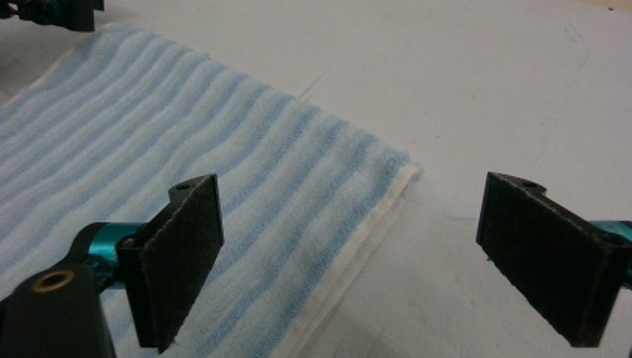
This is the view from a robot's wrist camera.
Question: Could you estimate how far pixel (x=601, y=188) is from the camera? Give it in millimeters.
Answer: 149 millimeters

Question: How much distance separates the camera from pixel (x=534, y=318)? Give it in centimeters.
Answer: 12.5 centimeters

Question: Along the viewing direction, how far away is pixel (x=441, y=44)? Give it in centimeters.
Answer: 21.4 centimeters

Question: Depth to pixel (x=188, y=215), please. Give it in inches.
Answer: 3.3 inches

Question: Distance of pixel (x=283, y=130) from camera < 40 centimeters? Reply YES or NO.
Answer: YES

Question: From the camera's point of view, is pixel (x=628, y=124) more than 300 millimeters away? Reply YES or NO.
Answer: NO

